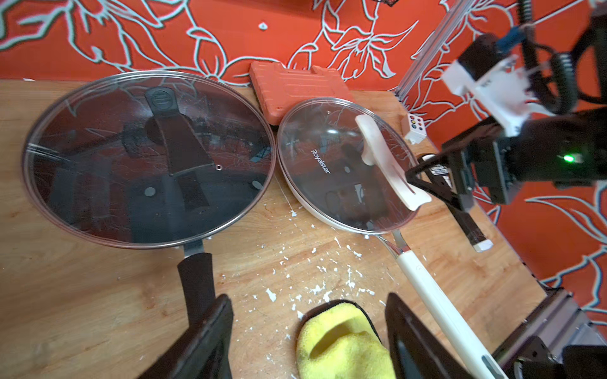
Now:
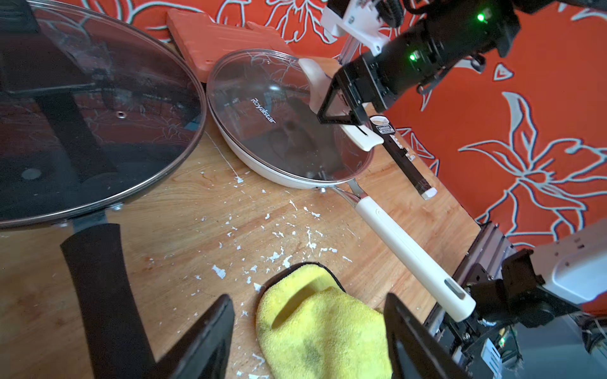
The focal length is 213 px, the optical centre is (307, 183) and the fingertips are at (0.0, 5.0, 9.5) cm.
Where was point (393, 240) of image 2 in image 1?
[430, 300]
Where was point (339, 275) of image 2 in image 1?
[374, 318]
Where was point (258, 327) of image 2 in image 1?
[298, 353]
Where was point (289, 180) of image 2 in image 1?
[337, 226]
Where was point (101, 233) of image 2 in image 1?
[202, 261]
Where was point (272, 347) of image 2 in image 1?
[308, 374]
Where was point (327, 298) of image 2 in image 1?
[360, 342]
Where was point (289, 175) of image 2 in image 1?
[338, 223]
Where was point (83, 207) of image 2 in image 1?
[192, 239]
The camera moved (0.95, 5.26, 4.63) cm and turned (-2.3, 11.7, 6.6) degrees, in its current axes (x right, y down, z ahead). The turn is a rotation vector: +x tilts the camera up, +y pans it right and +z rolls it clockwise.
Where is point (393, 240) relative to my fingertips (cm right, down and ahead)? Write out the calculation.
Same point in image 1: (430, 300)
Lens distortion: small, but non-square pixels can throw off triangulation
Depth by eye: about 28.4 cm
Right of the camera: about 11.5 cm
Down from the camera: about 7.1 cm
Offset = (right, down, depth) - fingertips = (11.5, 7.1, 28.4) - (0.0, 5.0, 9.5) = (11.5, 2.1, 18.9) cm
Would the fingertips close on that exact spot? no
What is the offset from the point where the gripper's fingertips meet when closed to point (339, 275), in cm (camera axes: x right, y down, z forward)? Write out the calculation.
Same point in image 1: (374, 318)
Lens distortion: small, but non-square pixels can throw off triangulation
Depth by eye: about 34.4 cm
Right of the camera: about 5.2 cm
Down from the camera: about 13.9 cm
Offset = (right, down, depth) - fingertips = (5.2, 13.9, 34.4) - (0.0, 5.0, 9.5) = (5.2, 8.9, 24.9) cm
Would the fingertips close on that exact spot? no
